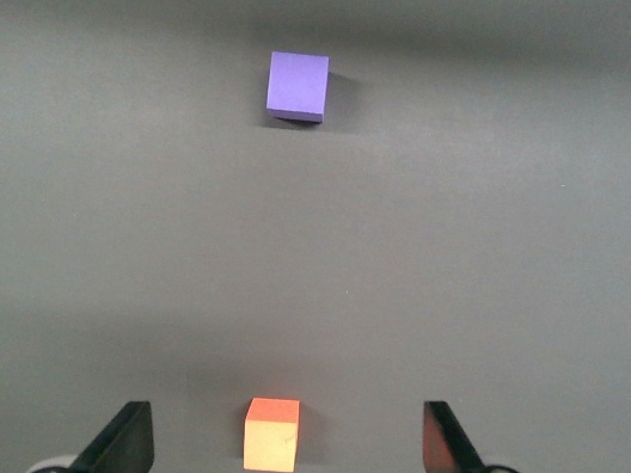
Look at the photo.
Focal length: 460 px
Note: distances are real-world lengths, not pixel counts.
The direct distance between point (47, 7) and point (350, 19) works out to 0.365 metres.
The range from the camera to point (95, 368) is 0.590 metres.
From the viewpoint of this photo, point (623, 117) is 0.555 metres away.
Point (350, 19) lies at roughly 0.553 metres from the camera.
